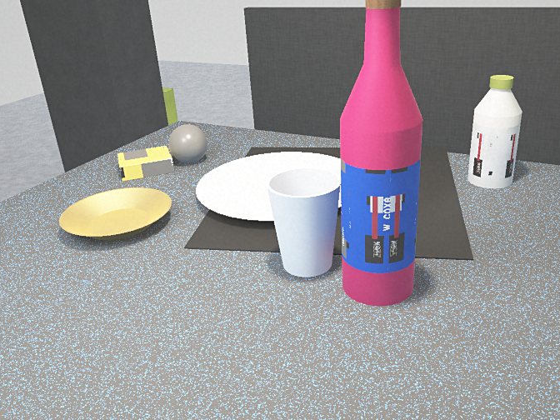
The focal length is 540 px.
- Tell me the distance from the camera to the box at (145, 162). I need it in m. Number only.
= 0.892
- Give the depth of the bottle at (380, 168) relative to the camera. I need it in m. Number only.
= 0.481
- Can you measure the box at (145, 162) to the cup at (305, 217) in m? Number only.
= 0.425
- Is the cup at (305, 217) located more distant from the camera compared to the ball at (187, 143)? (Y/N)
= N.
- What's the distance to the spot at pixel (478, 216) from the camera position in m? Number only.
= 0.706
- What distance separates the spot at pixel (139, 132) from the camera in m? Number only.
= 2.775
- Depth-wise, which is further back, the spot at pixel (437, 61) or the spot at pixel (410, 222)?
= spot at pixel (437, 61)
